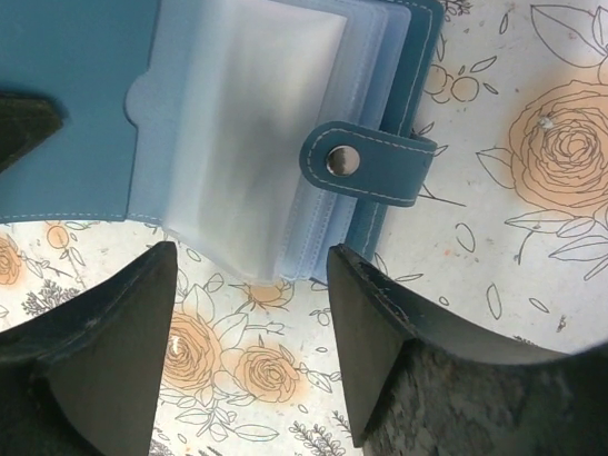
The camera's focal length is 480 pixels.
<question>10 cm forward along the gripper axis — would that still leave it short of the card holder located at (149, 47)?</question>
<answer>nope</answer>
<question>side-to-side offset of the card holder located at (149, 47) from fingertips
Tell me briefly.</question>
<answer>I'd say 3.5 cm to the left.</answer>
